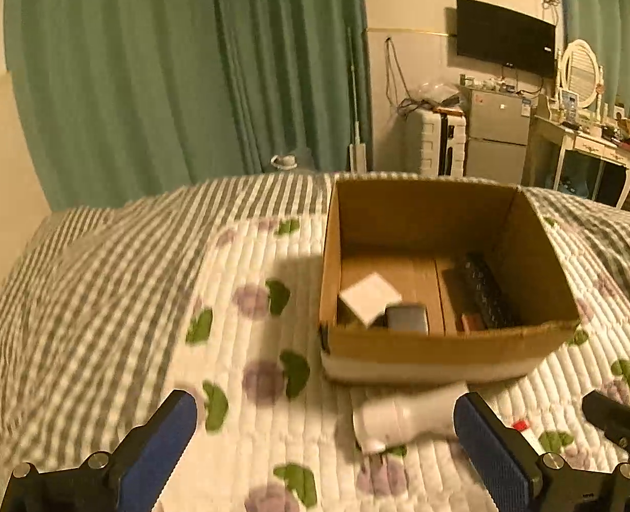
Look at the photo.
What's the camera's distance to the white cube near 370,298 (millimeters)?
around 319 millimeters
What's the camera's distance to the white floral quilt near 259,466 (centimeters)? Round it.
around 22 centimeters
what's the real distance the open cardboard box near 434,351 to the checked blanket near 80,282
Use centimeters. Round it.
around 39 centimeters
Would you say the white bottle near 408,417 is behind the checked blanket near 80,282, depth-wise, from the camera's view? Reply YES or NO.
NO
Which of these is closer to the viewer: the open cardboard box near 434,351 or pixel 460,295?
the open cardboard box near 434,351
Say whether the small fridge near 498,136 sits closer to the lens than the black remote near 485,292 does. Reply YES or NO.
NO
